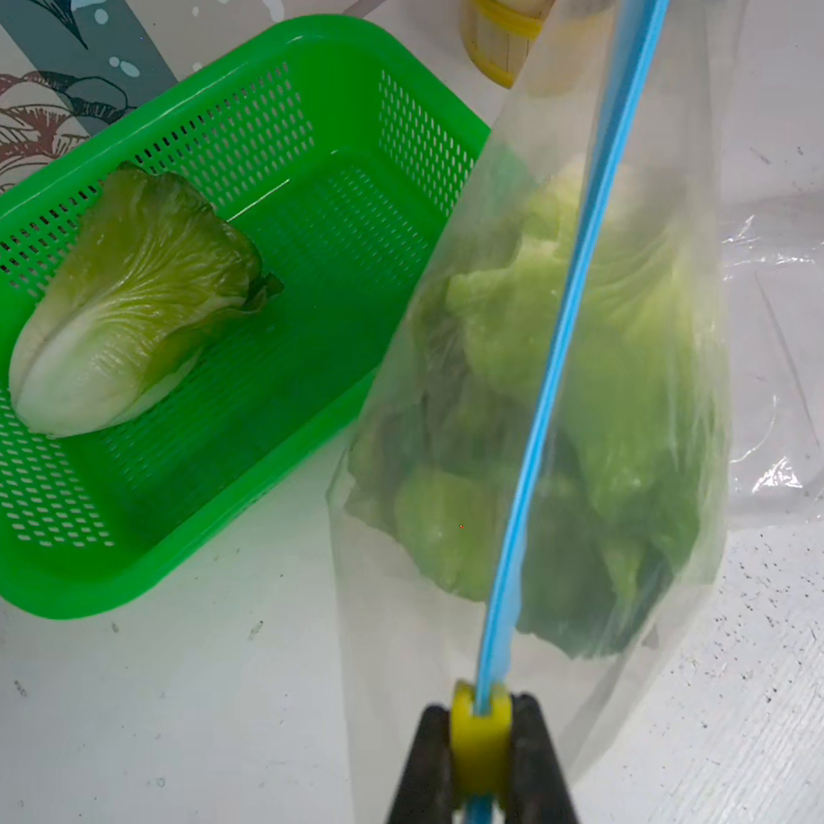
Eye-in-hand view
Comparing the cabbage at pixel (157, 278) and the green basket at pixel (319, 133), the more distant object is the green basket.
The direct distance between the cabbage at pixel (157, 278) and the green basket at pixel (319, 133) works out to 19.3 cm.
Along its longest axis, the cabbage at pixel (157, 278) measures 16.3 cm.
